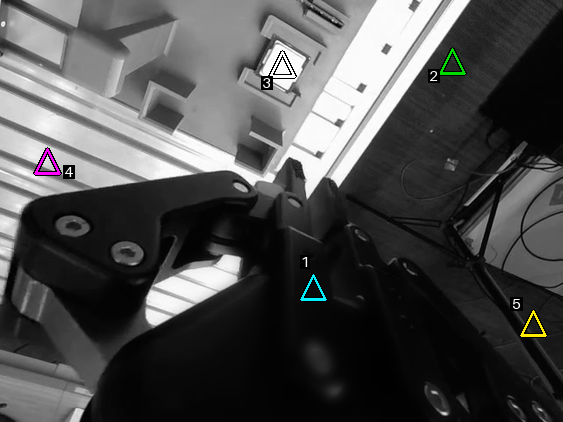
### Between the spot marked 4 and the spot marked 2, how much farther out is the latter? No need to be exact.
736 millimeters

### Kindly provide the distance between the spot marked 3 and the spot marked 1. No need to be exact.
267 millimeters

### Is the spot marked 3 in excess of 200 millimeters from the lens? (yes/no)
yes

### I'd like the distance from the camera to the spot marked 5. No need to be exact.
1810 millimeters

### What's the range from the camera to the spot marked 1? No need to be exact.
82 millimeters

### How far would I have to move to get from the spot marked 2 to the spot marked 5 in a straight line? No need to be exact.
1503 millimeters

